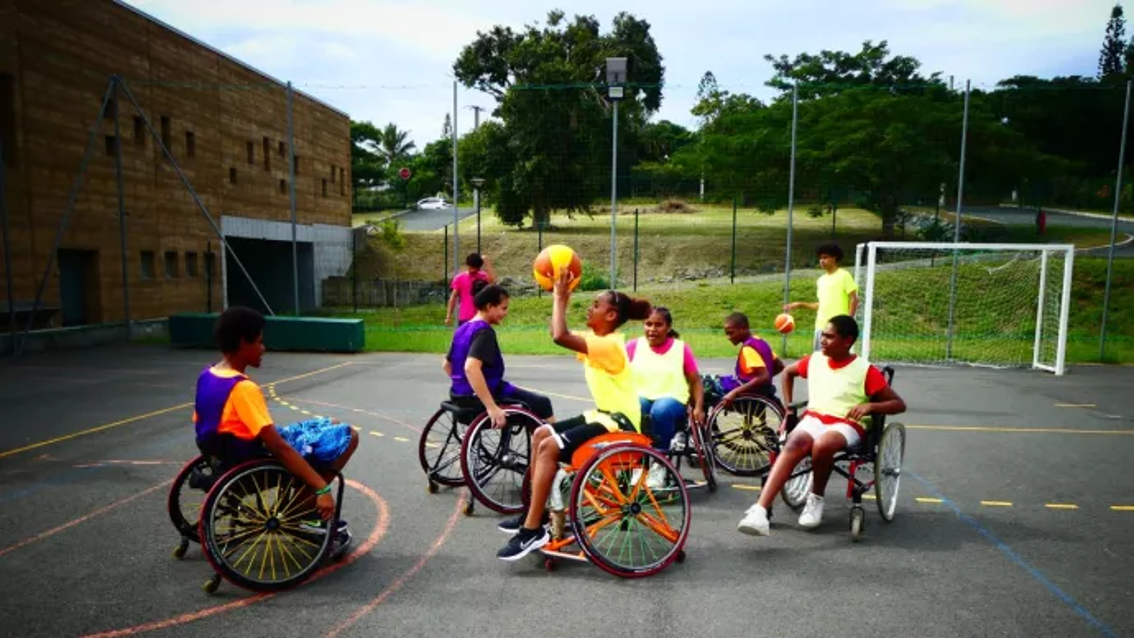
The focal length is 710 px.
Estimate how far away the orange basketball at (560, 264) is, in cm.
393.2
